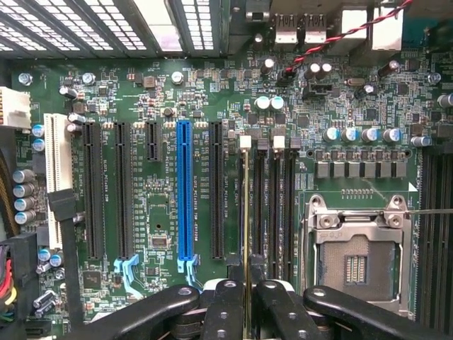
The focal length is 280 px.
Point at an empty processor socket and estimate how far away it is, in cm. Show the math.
Position in the image: (357, 261)
Opposite edges: (308, 254), (411, 255)
Size in the image = √((411 - 308)² + (255 - 254)²) = 103 px
Physical size ≈ 7.2 cm
Depth = focal length × physical size / size in the image = 280 × 7.2 / 103 = 19.6 cm
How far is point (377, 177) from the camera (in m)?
0.187
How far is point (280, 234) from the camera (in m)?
0.191
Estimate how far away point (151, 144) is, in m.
0.182
